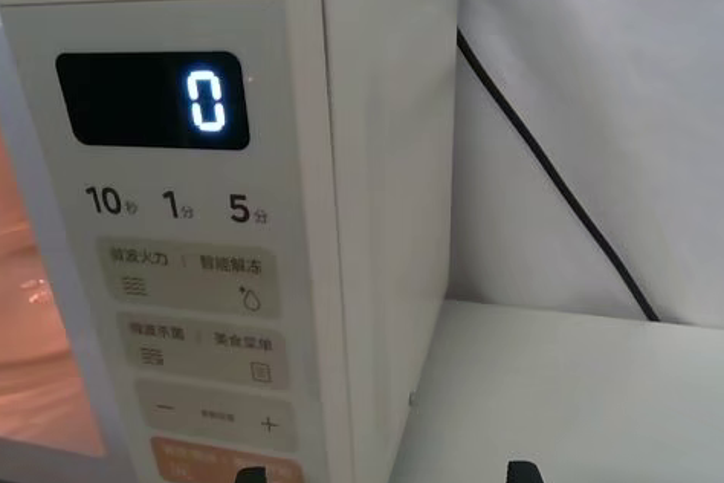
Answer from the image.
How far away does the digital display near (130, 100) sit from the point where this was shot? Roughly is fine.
0.16 m
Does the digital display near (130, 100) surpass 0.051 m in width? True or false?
false
